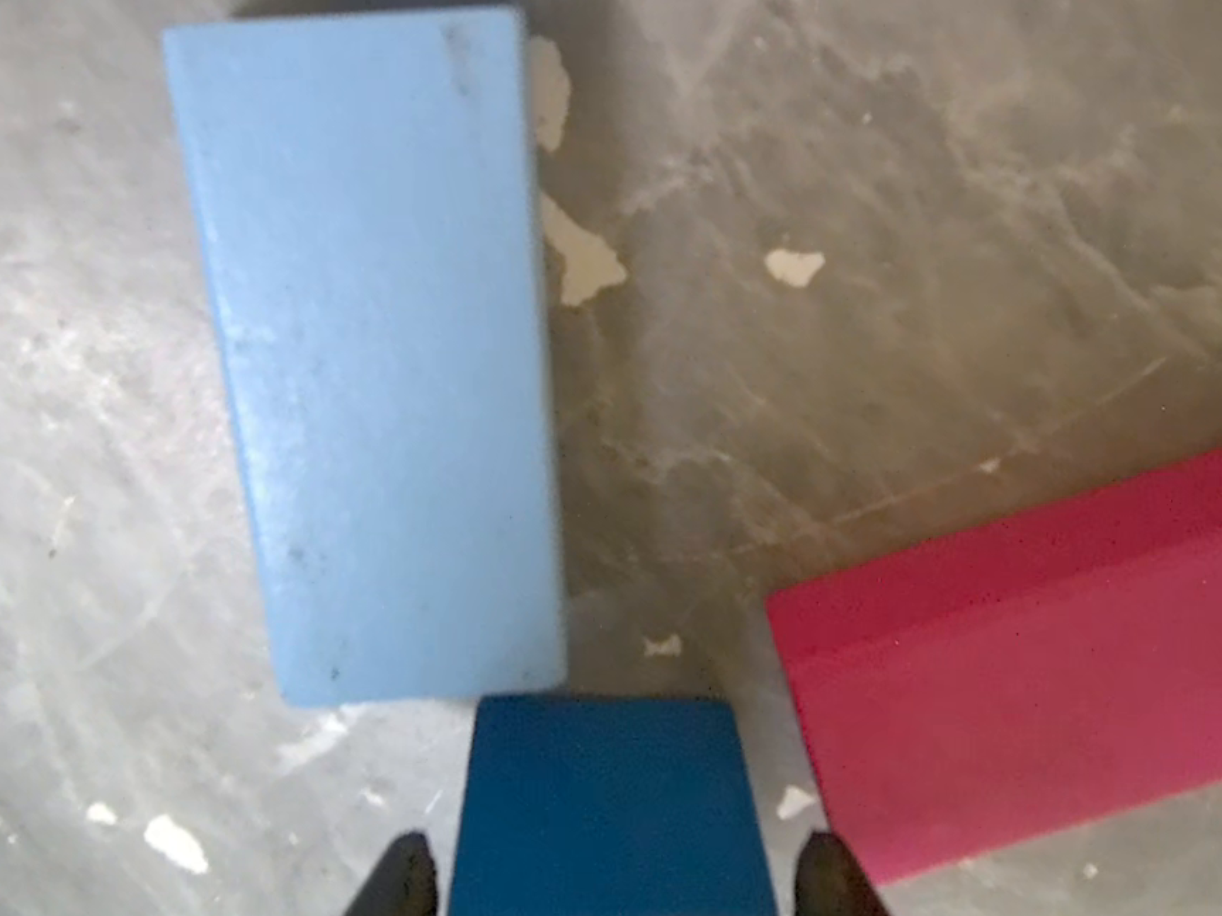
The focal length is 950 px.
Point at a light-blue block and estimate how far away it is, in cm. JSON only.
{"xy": [358, 142], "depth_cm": 7.8}
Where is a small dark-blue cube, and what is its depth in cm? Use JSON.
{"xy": [613, 902], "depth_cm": 8.4}
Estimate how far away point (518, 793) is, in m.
0.095
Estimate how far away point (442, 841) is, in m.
0.116
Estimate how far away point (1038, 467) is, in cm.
10.5
